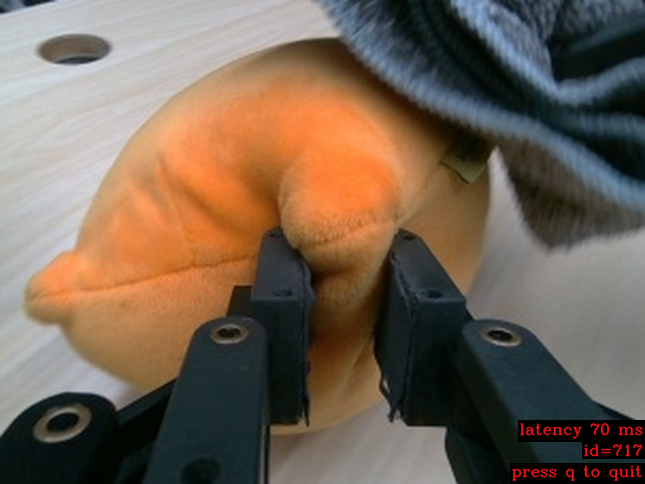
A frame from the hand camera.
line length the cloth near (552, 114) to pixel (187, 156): 8.9cm
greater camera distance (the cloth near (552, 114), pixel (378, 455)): Pixel (378, 455)
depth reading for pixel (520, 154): 11.5cm
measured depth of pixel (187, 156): 12.3cm
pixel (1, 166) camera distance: 23.1cm
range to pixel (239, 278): 10.5cm
